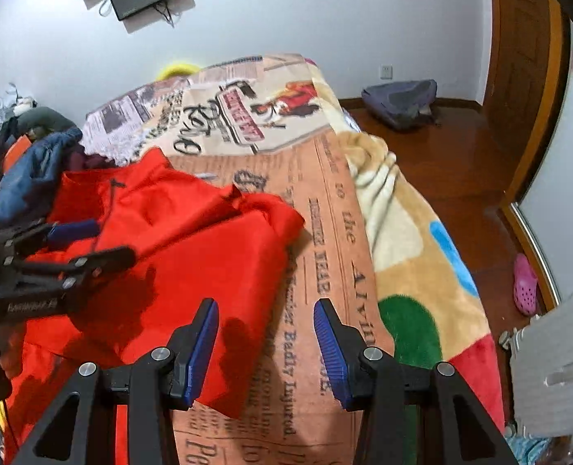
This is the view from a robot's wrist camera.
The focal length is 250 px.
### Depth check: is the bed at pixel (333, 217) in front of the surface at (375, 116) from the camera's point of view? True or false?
true

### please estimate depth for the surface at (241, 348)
12.9 cm

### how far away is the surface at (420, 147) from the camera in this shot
113.7 cm

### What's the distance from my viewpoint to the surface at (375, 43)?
110.0 cm

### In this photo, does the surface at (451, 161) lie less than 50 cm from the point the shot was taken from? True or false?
false

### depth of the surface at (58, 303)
10.1 cm

